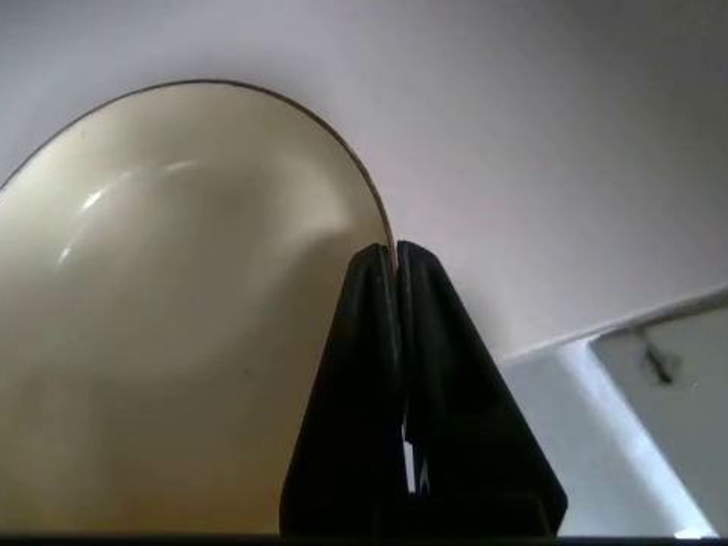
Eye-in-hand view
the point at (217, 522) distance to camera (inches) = 5.4
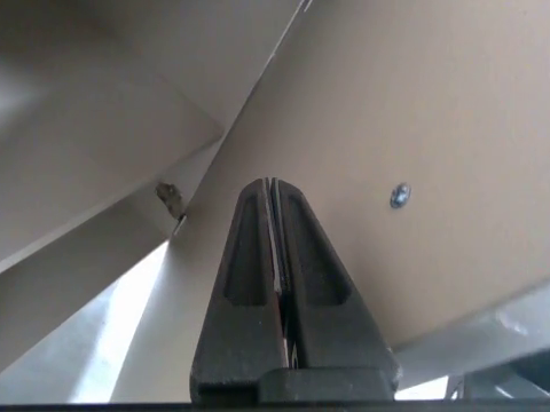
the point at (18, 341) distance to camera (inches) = 18.5
